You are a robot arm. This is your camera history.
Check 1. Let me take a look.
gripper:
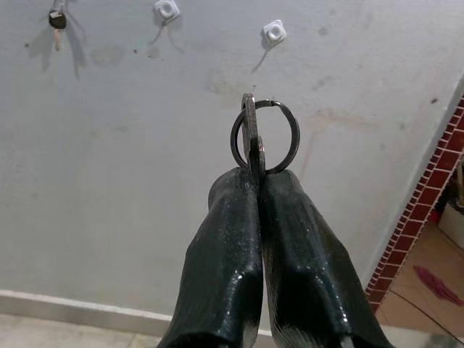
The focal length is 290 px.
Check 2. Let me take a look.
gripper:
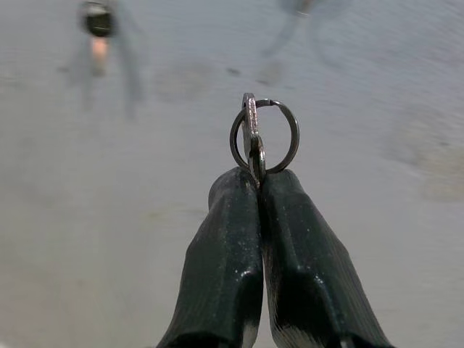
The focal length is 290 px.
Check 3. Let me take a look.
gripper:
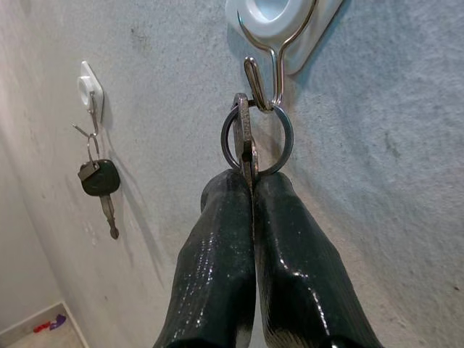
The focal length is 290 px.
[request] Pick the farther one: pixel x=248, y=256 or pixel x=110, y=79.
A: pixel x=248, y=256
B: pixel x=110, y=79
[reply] B
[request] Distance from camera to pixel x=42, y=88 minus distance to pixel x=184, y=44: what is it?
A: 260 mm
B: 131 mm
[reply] A
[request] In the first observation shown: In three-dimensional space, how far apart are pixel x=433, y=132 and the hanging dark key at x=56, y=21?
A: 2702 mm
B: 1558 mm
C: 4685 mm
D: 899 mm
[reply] D
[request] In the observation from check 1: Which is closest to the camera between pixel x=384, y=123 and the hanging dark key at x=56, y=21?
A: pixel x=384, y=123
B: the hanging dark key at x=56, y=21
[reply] B
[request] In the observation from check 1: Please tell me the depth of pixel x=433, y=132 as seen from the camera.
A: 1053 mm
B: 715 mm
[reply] B
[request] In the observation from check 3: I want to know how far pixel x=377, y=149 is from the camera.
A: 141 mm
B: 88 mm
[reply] B
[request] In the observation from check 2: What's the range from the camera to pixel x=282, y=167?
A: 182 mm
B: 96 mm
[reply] B
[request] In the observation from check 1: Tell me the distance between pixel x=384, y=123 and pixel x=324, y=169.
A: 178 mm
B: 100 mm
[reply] A
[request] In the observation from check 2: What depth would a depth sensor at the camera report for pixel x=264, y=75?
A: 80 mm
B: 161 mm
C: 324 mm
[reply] C
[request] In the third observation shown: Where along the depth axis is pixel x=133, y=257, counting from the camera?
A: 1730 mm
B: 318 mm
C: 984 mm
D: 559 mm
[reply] B
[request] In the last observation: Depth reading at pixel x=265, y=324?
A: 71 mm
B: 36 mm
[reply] A
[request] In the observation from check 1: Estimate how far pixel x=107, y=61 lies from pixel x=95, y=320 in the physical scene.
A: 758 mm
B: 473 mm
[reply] A
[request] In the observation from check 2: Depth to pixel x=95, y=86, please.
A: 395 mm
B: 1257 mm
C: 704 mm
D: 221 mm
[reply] A
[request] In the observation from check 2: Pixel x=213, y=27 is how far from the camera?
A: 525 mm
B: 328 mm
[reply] B
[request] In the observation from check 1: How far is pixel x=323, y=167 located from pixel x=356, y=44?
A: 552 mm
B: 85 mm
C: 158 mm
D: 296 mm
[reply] D
